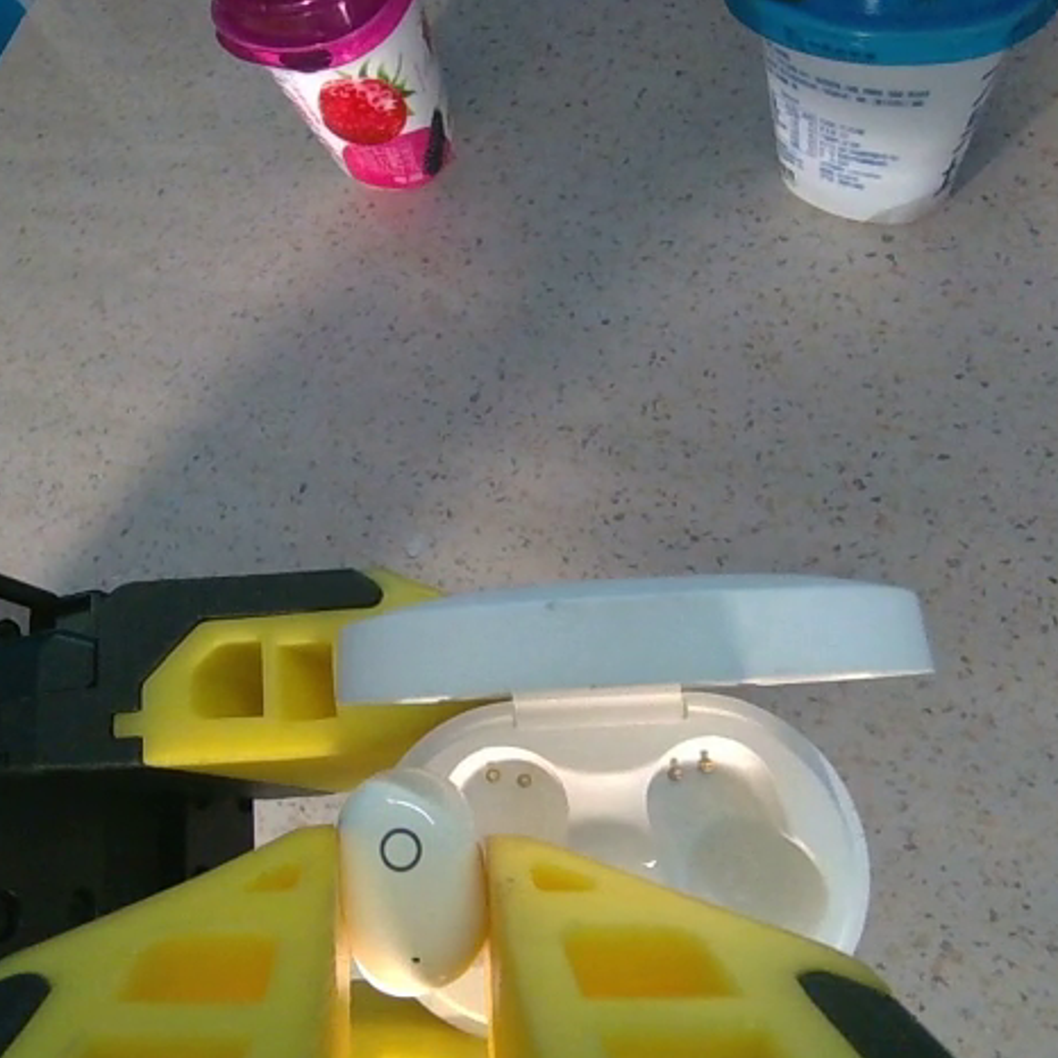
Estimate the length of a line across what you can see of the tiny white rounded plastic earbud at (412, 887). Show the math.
Physical span: about 2.1 cm
Opposite edges: (405, 768), (420, 992)
Apparent span = sqrt((420 - 405)^2 + (992 - 768)^2) = 225 px
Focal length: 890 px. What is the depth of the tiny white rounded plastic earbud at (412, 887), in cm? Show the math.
Distance from the camera = focal length * physical span / apparent span = 890 * 2.1 / 225 = 8.3 cm
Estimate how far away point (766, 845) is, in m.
0.10
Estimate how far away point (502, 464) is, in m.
0.37
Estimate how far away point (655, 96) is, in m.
0.41
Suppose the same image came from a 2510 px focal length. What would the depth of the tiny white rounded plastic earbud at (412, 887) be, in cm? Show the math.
Distance from the camera = focal length * physical span / apparent span = 2510 * 2.1 / 225 = 23.4 cm
